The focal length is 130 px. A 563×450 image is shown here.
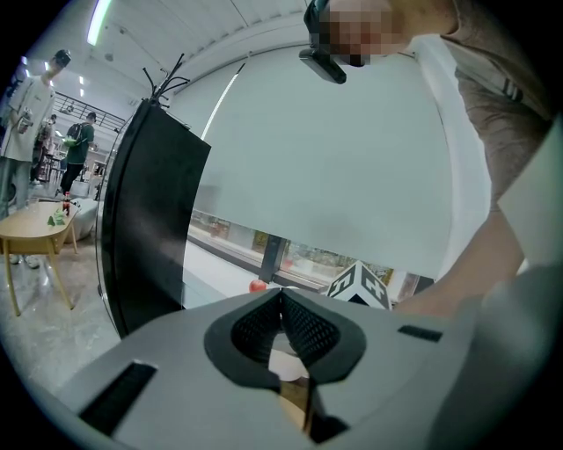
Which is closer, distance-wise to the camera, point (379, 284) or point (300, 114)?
point (379, 284)

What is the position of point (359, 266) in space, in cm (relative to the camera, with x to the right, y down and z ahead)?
(10.1, 5.5, 15.3)

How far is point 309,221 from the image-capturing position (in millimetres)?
630

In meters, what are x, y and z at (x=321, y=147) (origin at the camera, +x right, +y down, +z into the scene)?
(0.210, -0.406, 0.623)

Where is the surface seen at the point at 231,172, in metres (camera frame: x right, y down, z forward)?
(-0.321, -0.335, 0.795)

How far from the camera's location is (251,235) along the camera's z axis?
1.099 metres

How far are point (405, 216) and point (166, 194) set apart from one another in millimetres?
1070

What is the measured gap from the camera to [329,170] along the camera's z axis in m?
0.608

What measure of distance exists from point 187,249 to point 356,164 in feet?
3.972

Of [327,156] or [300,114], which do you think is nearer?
[327,156]

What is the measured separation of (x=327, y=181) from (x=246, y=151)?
53.8cm

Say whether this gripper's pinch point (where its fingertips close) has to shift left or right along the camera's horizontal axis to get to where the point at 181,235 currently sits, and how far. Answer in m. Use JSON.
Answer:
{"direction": "left", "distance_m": 0.512}

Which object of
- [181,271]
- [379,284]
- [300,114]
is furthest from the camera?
[300,114]

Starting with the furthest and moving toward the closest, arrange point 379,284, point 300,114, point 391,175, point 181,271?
1. point 300,114
2. point 181,271
3. point 391,175
4. point 379,284

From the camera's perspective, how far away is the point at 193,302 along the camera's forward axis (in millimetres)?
606

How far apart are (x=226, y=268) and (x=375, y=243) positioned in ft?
2.721

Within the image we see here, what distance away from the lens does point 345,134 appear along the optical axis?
1.917 feet

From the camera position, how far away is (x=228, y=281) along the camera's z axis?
0.632 meters

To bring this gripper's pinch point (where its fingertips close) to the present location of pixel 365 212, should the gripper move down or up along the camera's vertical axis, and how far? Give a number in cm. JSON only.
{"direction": "up", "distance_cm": 10.9}

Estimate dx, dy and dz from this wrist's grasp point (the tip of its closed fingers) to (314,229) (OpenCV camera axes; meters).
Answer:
(0.149, -0.027, 0.510)

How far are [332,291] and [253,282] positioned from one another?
0.502 meters

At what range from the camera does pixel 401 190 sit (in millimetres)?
494

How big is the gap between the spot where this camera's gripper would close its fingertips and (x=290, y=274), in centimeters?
75.4

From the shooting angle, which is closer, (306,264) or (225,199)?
(225,199)

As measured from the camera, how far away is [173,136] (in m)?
0.394

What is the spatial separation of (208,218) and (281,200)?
99.3 centimetres

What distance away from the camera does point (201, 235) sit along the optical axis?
1125 millimetres
